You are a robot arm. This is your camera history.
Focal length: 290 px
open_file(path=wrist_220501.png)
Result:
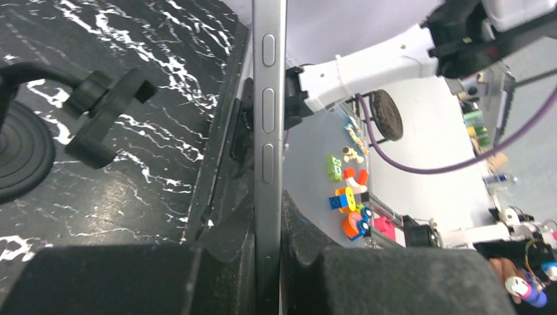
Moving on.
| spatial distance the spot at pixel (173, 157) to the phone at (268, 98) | 0.373 m |
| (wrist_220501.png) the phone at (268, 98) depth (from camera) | 0.081 m |
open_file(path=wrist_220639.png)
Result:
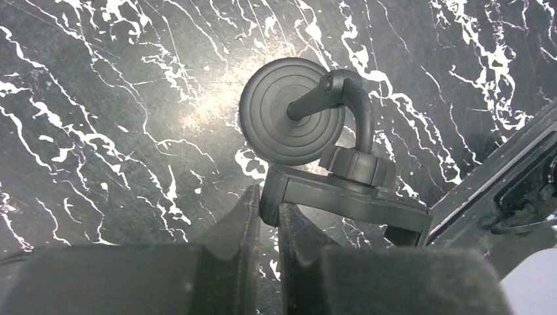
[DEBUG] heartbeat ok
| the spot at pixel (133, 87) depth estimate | 0.279 m |
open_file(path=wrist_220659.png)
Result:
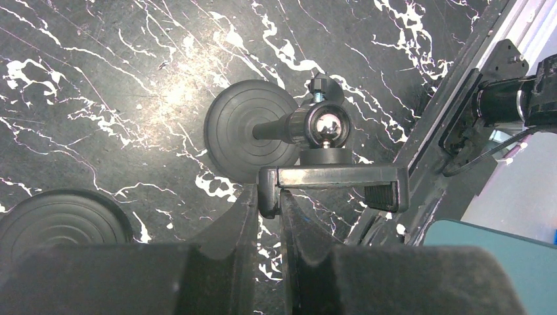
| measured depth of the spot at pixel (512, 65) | 0.431 m |
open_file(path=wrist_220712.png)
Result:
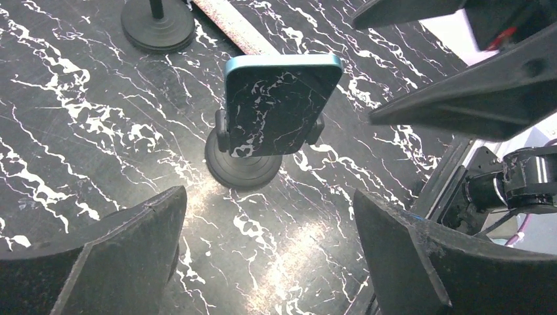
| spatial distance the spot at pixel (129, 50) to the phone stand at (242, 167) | 0.248 m |
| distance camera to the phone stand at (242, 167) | 0.401 m |
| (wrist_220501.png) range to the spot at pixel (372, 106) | 1.619 m |
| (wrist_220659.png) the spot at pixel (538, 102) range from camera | 0.327 m |
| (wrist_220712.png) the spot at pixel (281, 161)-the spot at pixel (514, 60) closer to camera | The spot at pixel (514, 60) |
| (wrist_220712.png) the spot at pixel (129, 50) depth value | 0.427 m |
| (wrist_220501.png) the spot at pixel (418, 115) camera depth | 2.384 m |
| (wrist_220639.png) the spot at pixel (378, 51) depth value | 0.322 m |
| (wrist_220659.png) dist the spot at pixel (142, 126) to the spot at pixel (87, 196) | 0.084 m |
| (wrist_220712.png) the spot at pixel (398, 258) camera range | 0.097 m |
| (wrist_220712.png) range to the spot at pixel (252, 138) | 0.243 m |
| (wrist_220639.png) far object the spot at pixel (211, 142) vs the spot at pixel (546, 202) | The spot at pixel (546, 202) |
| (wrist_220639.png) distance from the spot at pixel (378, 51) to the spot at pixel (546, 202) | 0.307 m |
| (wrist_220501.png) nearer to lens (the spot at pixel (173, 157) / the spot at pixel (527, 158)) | The spot at pixel (173, 157) |
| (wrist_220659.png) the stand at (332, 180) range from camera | 0.136 m |
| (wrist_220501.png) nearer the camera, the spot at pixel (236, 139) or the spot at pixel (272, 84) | The spot at pixel (272, 84) |
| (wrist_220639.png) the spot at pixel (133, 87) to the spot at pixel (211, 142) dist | 0.093 m |
